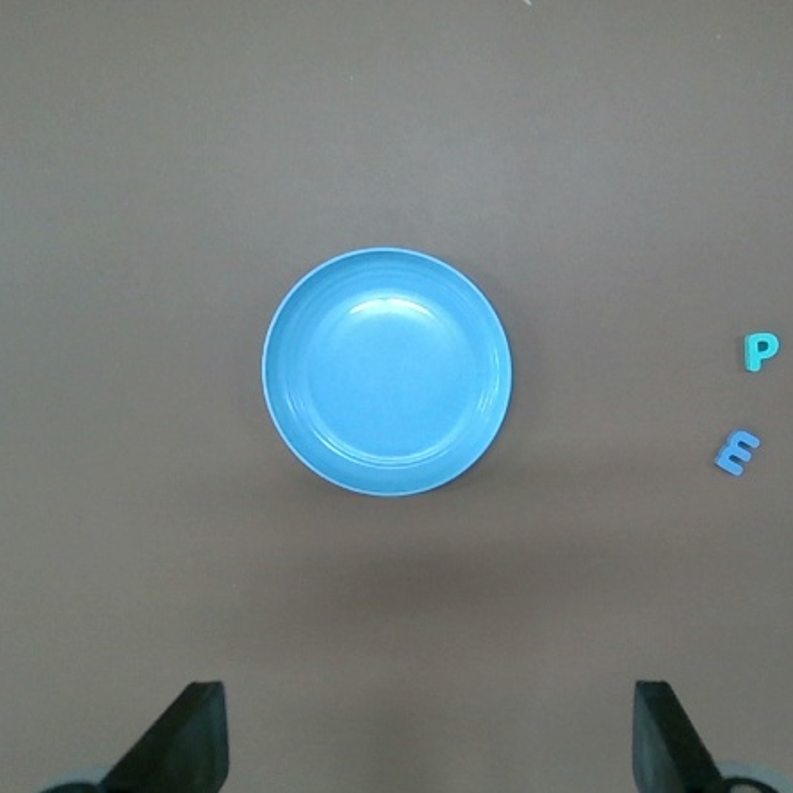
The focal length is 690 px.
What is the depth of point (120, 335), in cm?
56.2
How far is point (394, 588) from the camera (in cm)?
60.7
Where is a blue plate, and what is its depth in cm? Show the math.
Pixel: (385, 366)
Edges: (262, 371), (510, 371)
Span in pixels = 510 − 262 = 248 px
Real span ≈ 19.7 cm
Depth = focal length × real span / span in pixels = 690 × 19.7 / 248 = 54.8 cm
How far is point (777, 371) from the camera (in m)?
0.58
